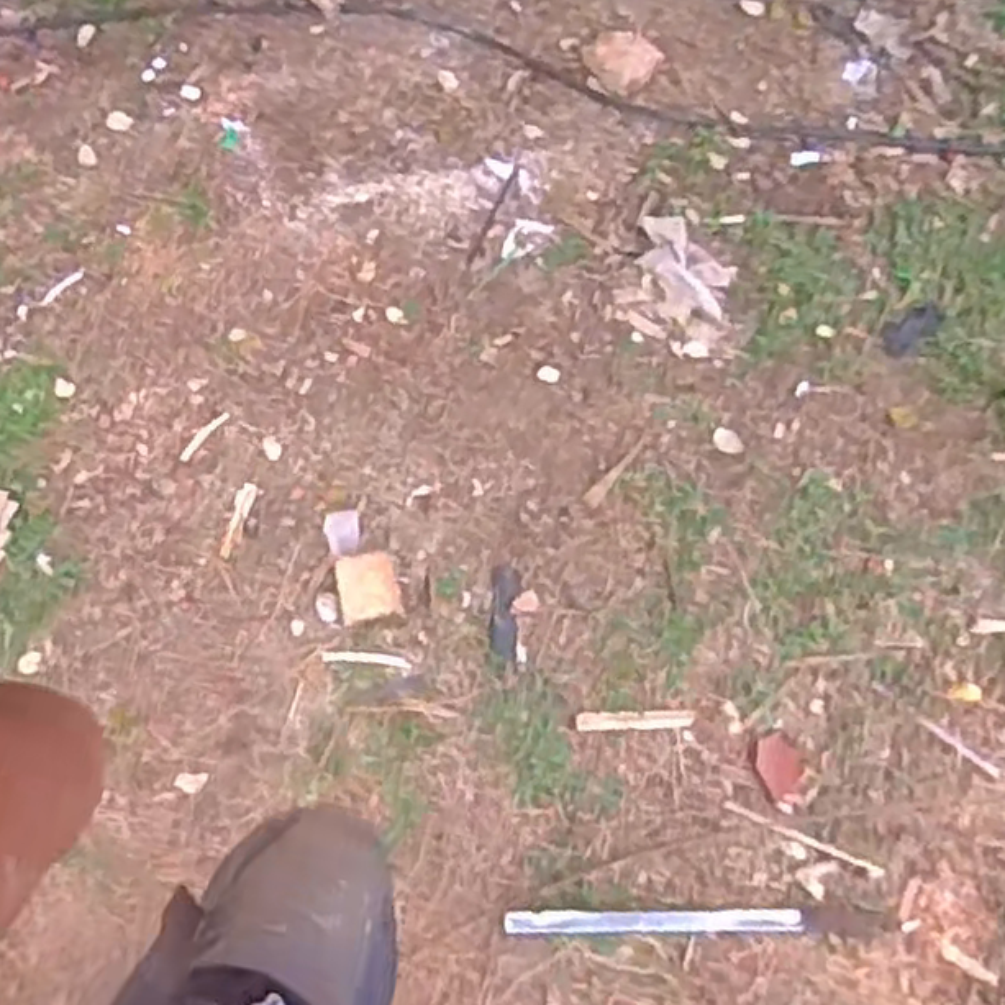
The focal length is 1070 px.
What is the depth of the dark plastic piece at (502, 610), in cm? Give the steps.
Endpoints: (508, 565), (502, 663)
Actual size ≈ 12.6 cm
Size in the image = √((508 - 502)² + (663 - 565)²) = 98 px
Depth = focal length · actual size / size in the image = 1070 · 12.6 / 98 = 137.6 cm
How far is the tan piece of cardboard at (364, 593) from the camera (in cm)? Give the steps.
Endpoints: (362, 553), (375, 621)
Actual size ≈ 8.9 cm
Size in the image = √((375 - 362)² + (621 - 553)²) = 69 px
Depth = focal length · actual size / size in the image = 1070 · 8.9 / 69 = 138.0 cm
